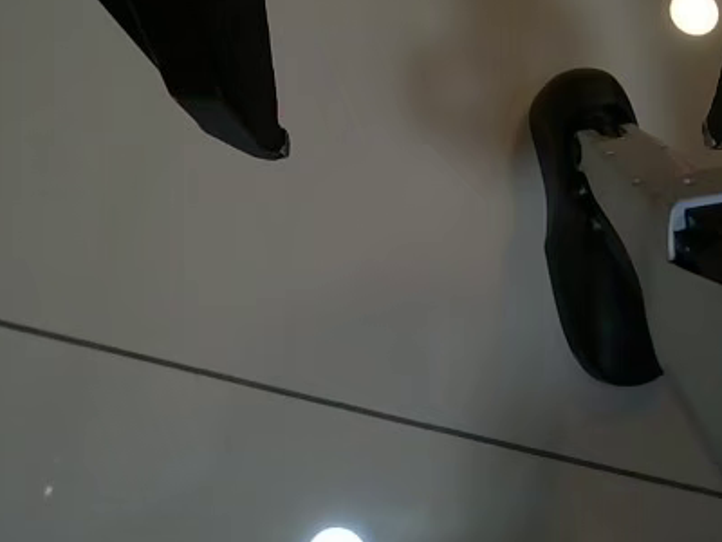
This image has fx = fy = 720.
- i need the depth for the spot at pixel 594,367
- The spot at pixel 594,367 has a depth from the camera of 45.2 cm.
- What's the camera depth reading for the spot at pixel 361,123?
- The spot at pixel 361,123 appears at a camera distance of 49.2 cm.
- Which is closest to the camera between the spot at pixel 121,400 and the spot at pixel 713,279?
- Measured from the camera, the closer of the spot at pixel 121,400 and the spot at pixel 713,279 is the spot at pixel 713,279.
